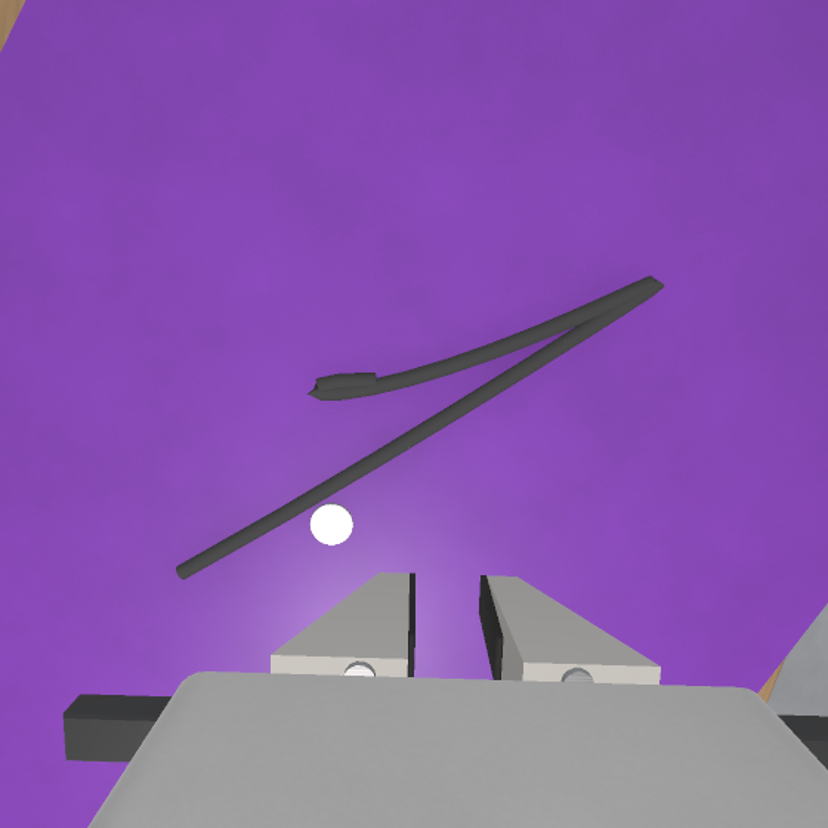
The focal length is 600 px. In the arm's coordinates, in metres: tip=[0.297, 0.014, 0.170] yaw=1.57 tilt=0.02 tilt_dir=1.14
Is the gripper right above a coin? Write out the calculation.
Coin: pixel (331, 524)
Spot straight below the gripper: (427, 472)
Error right in the picture: about -0.042 m
Error up in the picture: about -0.025 m
Picture right, in the arm's axes = (cos(yaw), sin(yaw)) = (cos(1.57), sin(1.57)) = (0.001, 1.000)
Picture up, in the arm's axes = (-sin(yaw), cos(yaw)) = (-1.000, 0.001)
Move = error right * picture right + error up * picture up = -0.042 * (0.001, 1.000) + (-0.025) * (-1.000, 0.001) = (0.025, -0.042) m
Goal = tip + move = (0.297, 0.014) + (0.025, -0.042) = (0.322, -0.028) m
Length of the move = sqrt(0.025^2 + (-0.042)^2) = 0.049 m
Lined up (within 0.02 m)? 0.049 >= 0.02, so no
